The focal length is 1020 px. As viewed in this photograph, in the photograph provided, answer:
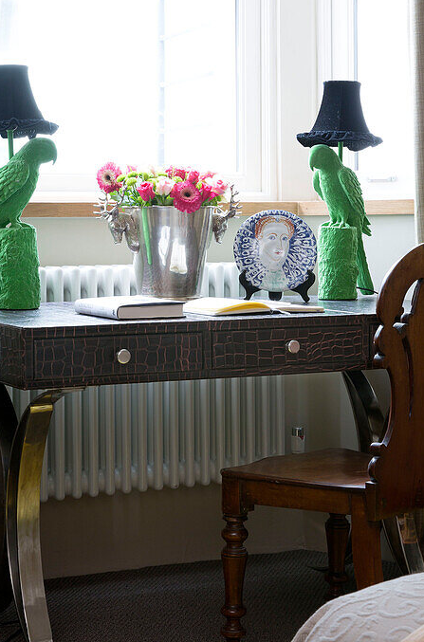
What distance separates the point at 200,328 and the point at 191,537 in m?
1.09

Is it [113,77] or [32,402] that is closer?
[32,402]

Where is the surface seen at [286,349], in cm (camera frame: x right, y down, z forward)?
(16, 6, 216)

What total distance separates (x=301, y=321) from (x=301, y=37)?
1.21 m

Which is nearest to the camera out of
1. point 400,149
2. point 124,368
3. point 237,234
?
point 124,368

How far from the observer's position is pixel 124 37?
9.53ft

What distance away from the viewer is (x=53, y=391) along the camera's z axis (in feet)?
6.77

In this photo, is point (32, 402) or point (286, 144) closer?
point (32, 402)

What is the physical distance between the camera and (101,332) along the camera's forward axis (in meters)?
1.98

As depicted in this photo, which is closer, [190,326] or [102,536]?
[190,326]

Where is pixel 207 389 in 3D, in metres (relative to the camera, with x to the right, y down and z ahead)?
(-0.01, 0.19, 2.85)

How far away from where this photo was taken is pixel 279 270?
2527 millimetres

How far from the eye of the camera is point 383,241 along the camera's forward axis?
298cm

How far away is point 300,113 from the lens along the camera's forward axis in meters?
3.04

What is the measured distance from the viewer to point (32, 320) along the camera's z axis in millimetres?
2080

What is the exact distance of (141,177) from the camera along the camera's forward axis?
2392 millimetres

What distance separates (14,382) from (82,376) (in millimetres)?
130

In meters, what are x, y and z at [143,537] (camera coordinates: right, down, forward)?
(-0.19, 0.61, 2.93)

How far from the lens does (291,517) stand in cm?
311

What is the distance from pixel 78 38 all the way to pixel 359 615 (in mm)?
2146

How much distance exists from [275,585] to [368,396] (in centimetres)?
59

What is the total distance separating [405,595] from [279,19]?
2.24 m

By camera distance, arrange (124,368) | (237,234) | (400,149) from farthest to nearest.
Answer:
(400,149) > (237,234) > (124,368)
